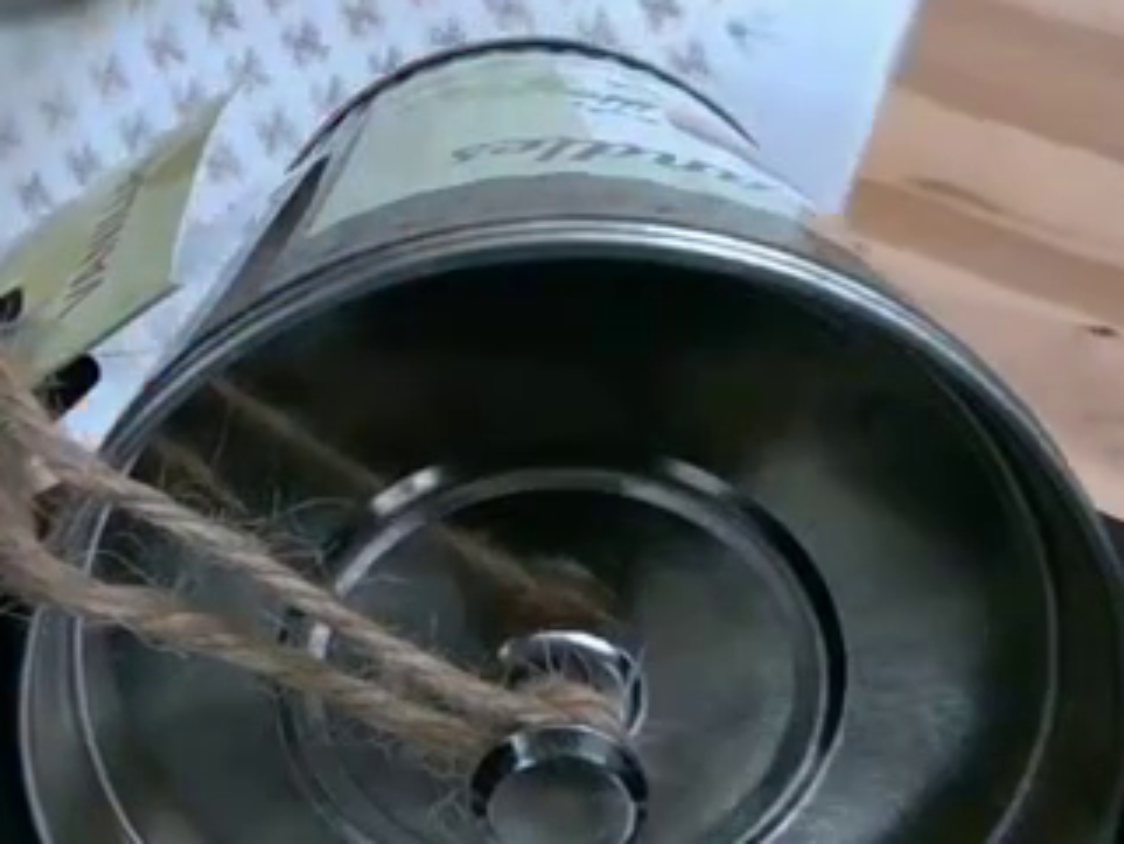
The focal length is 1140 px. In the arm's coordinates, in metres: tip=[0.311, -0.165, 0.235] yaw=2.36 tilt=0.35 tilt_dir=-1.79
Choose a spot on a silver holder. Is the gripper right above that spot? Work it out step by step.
Silver holder: pixel (583, 597)
Going straight down, the gripper lands at: (558, 508)
Error right in the picture ≈ 0.005 m
Error up in the picture ≈ 0.001 m
Picture right, in the arm's axes = (cos(yaw), sin(yaw)) = (cos(2.36), sin(2.36)) = (-0.710, 0.704)
Picture up, in the arm's axes = (-sin(yaw), cos(yaw)) = (-0.704, -0.710)
Move = error right × picture right + error up × picture up = 0.005 × (-0.710, 0.704) + 0.001 × (-0.704, -0.710) = (-0.004, 0.003) m
Target = tip + move = (0.311, -0.165) + (-0.004, 0.003) = (0.307, -0.162) m
Distance to move = √((-0.004)² + 0.003²) = 0.005 m
Lined up (within 0.02 m)? 0.005 < 0.02, so yes
